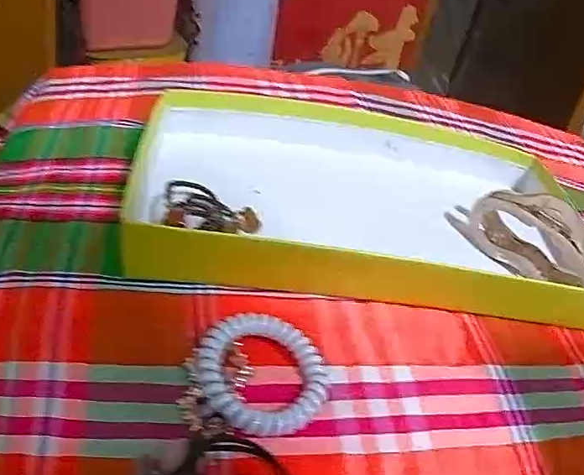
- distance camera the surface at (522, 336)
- 26 cm.
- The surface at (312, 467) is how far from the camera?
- 18 cm.
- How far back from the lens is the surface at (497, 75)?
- 199 cm.
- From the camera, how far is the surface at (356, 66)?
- 128 cm.
